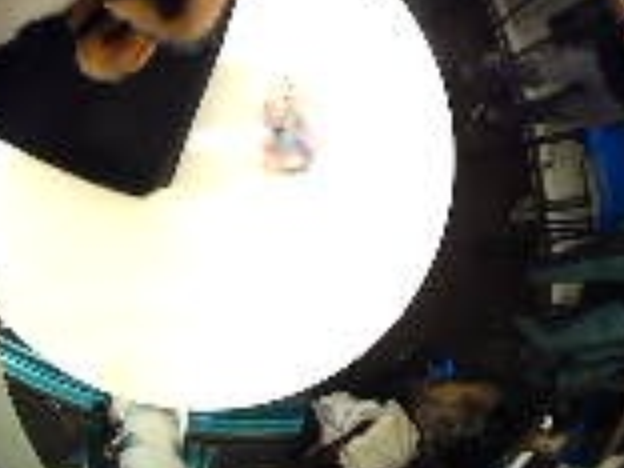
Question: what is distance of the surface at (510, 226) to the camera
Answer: 200.2 cm

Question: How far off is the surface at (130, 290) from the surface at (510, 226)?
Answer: 225.3 cm

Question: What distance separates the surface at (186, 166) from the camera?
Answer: 46.2 cm

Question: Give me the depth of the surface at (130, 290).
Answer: 46.0 cm

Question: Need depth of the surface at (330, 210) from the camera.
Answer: 56.9 cm

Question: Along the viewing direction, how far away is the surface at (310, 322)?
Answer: 58.2 cm

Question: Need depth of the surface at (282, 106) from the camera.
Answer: 44.9 cm

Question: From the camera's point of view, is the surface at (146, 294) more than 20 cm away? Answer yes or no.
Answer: yes

